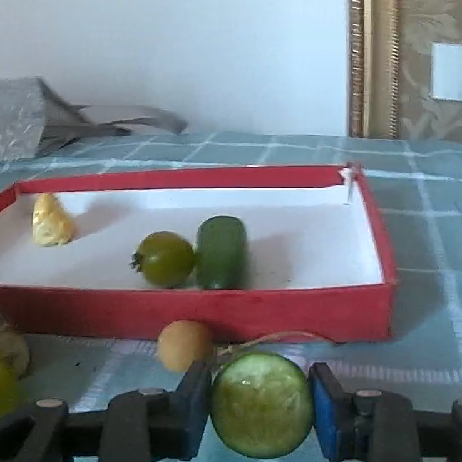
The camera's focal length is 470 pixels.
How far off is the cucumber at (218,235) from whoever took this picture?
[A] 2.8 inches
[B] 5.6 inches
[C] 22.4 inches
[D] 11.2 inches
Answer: D
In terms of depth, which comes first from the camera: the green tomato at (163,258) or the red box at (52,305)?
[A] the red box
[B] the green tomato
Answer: A
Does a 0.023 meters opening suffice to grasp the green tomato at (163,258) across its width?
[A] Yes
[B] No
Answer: B
